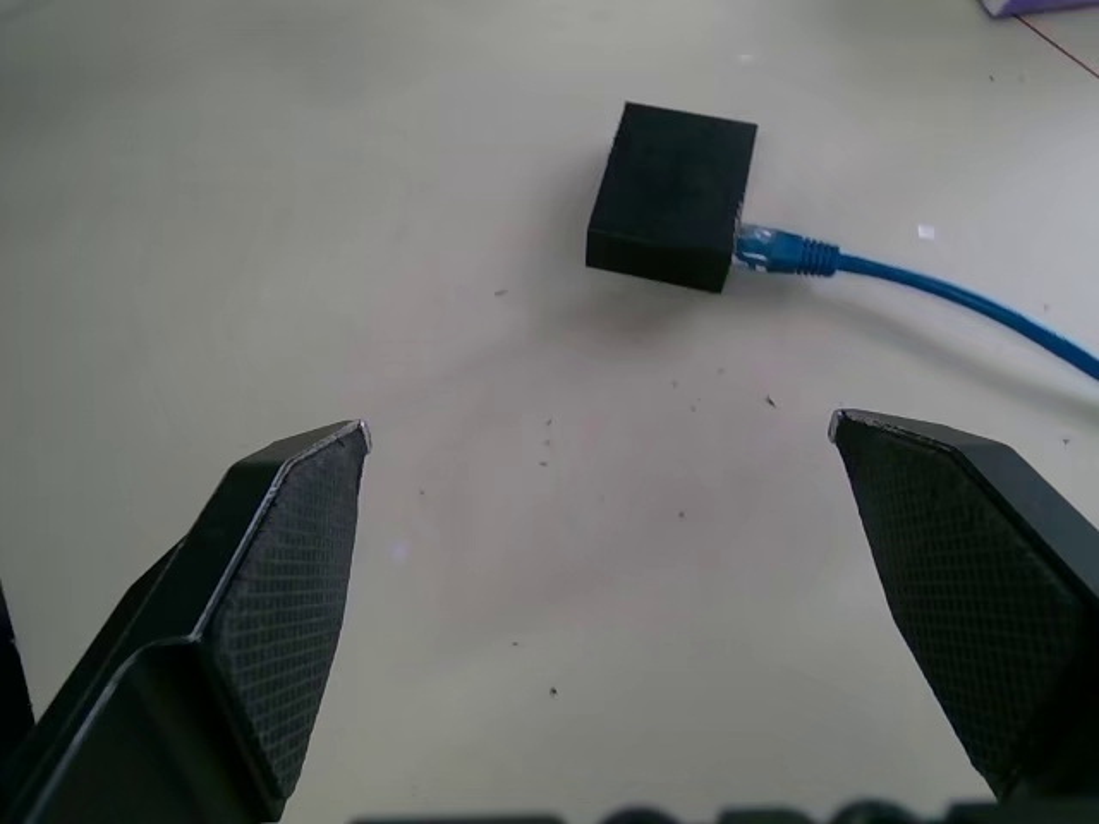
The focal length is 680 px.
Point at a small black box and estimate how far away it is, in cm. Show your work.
Pixel: (665, 218)
Edge pixels: (603, 182), (739, 209)
Apparent span = sqrt((739 - 603)**2 + (209 - 182)**2) = 139 px
Actual span ~ 4.3 cm
Distance = focal length * actual span / apparent span = 680 * 4.3 / 139 = 21.0 cm
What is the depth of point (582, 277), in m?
0.217
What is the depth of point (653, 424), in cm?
19.6
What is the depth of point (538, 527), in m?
0.185
